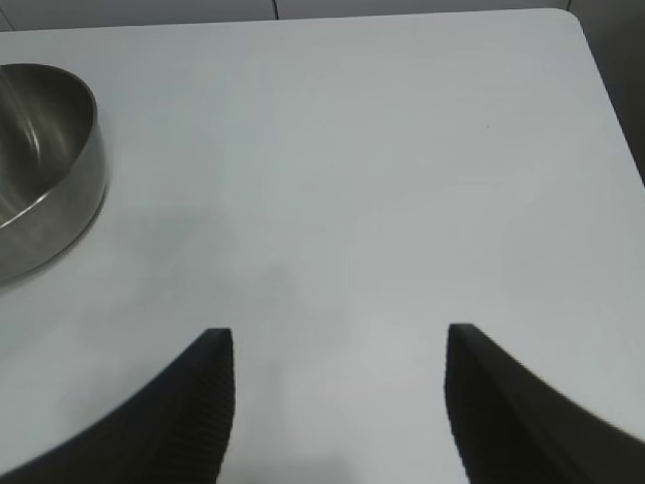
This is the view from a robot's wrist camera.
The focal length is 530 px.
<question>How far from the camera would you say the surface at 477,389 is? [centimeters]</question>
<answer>10.0 cm.</answer>
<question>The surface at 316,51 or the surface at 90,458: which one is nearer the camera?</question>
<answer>The surface at 90,458.</answer>
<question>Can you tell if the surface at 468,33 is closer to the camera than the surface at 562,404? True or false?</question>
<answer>False.</answer>
